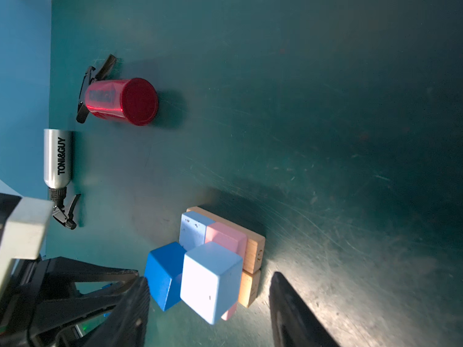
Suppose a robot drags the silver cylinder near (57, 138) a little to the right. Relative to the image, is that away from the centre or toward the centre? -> toward the centre
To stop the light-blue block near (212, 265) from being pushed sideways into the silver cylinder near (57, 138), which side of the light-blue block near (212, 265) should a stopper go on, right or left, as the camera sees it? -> left
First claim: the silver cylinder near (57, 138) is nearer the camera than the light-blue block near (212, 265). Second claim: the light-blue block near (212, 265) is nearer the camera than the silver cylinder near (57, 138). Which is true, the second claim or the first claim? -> the second claim
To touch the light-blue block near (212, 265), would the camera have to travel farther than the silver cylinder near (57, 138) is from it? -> no
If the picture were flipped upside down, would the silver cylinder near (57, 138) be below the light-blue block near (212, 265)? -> yes
